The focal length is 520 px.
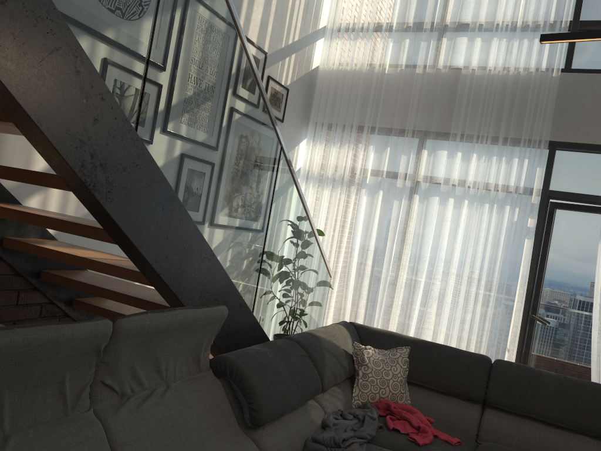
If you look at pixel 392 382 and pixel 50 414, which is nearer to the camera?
pixel 50 414

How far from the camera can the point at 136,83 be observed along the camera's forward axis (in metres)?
1.77

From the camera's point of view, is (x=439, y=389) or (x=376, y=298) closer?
(x=439, y=389)

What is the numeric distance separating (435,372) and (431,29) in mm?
3459

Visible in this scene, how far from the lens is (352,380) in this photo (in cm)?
316

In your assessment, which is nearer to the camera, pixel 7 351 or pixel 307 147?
pixel 7 351

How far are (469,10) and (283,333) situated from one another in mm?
3725

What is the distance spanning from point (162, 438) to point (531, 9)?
4.74 meters

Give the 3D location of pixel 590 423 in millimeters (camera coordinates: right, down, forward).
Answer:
(1546, 1057, 2778)

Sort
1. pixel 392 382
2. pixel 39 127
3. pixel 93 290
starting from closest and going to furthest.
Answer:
pixel 39 127
pixel 93 290
pixel 392 382

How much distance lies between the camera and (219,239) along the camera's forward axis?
2.36 meters

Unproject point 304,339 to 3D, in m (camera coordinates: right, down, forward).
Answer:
(0.02, 0.62, 2.82)

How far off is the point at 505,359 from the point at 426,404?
1746mm

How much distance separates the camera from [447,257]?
4747mm

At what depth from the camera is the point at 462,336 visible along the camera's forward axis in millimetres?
4778

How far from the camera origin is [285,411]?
7.43 ft

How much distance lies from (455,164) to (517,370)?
2.36m

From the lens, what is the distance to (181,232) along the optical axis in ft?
6.69

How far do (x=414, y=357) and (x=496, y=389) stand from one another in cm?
50

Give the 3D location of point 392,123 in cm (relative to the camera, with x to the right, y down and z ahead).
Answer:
(92, -101, 518)

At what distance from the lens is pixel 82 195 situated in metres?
1.65

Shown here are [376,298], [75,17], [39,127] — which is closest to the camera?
[39,127]

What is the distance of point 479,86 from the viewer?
187 inches
